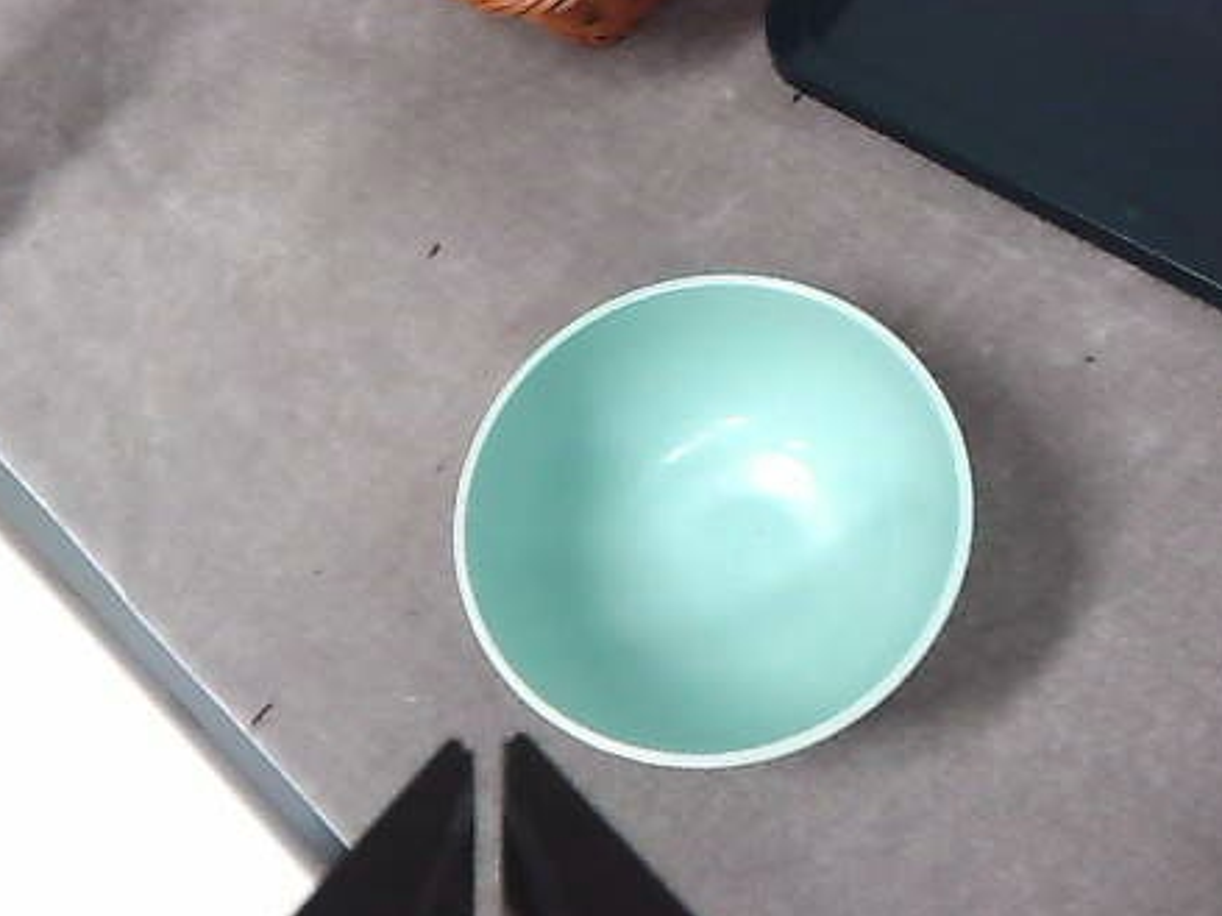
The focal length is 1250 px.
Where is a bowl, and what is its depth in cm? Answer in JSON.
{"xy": [711, 516], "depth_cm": 34.1}
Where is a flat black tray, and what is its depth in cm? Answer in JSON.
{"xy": [1109, 48], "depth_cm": 34.6}
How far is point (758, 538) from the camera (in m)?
0.335
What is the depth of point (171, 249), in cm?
45.5
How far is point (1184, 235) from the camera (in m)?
0.319
